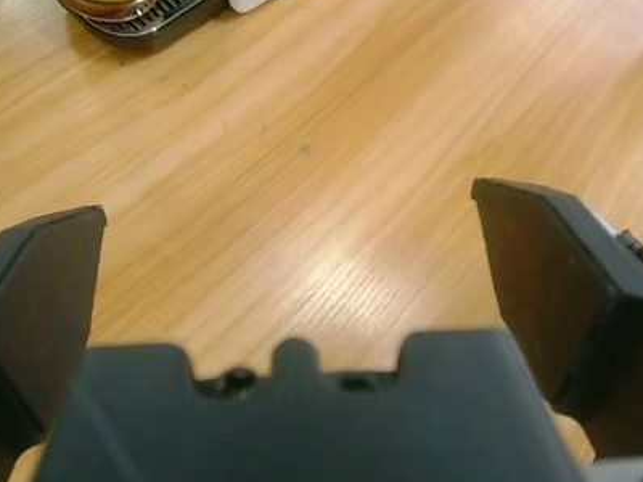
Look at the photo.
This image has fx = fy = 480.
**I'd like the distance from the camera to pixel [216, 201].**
11.8 inches, roughly.

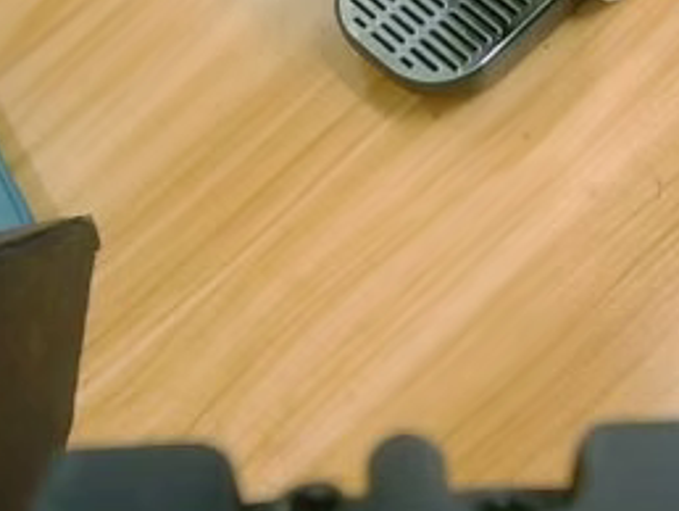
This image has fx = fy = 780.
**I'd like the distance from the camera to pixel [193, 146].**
14.9 inches, roughly.

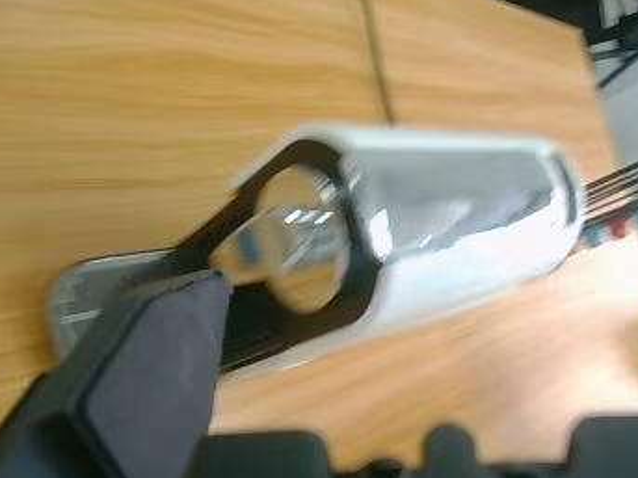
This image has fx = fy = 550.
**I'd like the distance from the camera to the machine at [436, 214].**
10.0 inches, roughly.

